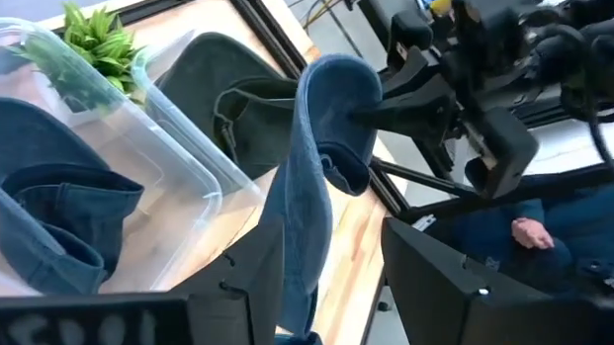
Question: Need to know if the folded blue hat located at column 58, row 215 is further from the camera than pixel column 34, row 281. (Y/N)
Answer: Y.

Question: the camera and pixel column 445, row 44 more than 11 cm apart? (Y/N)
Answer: Y.

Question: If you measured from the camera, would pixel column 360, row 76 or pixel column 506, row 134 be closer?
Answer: Pixel column 506, row 134.

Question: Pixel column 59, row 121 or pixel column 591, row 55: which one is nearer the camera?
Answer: Pixel column 591, row 55.

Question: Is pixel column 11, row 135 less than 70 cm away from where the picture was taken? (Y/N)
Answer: Y.

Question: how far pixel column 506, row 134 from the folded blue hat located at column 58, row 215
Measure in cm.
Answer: 42.4 cm.

